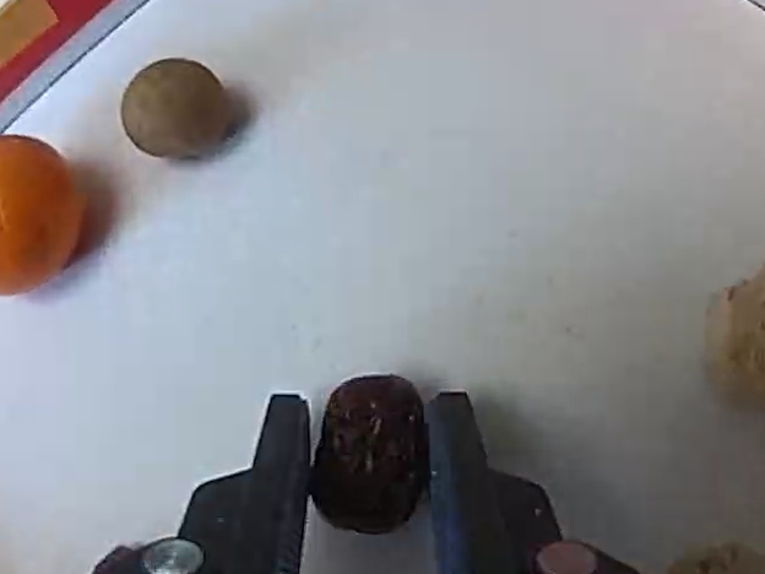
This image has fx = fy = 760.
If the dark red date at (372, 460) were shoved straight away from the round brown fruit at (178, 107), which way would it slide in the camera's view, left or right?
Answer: right
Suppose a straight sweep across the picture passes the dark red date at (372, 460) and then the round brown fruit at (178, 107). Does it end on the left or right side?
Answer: left
